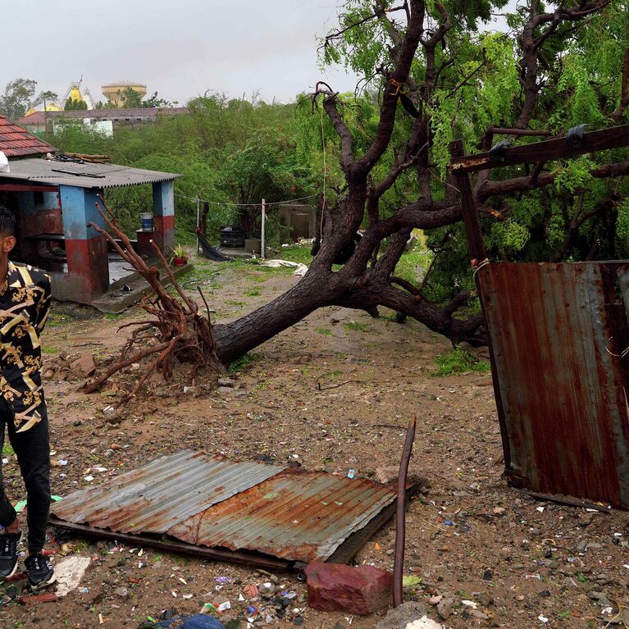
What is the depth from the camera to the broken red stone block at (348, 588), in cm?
314.8
